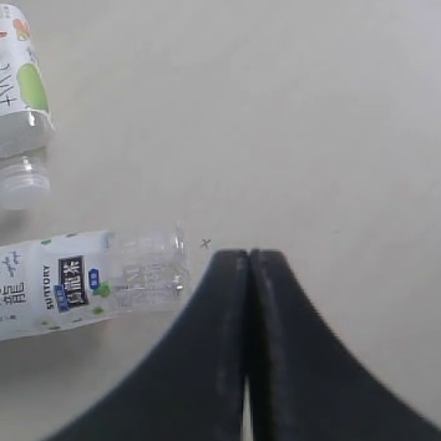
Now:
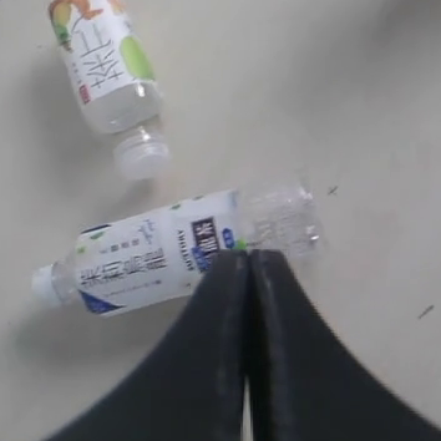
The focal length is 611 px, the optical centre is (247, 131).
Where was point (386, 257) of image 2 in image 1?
hidden
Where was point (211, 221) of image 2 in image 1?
[79, 260]
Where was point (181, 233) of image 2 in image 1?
[46, 269]
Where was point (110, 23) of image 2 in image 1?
[12, 47]
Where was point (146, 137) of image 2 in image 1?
[28, 168]
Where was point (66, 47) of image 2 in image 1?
out of view
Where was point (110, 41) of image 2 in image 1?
[8, 66]
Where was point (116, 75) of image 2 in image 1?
[8, 100]
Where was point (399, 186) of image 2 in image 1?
[270, 247]
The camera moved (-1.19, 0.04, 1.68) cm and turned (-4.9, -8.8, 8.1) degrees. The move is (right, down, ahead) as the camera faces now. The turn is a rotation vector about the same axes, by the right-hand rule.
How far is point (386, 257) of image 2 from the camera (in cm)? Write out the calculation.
In image 1: hidden, so can't triangulate
Depth by eye ≈ 43.8 cm
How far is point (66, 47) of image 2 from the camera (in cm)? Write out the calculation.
In image 1: out of view, so can't triangulate
Depth by eye ≈ 49.5 cm
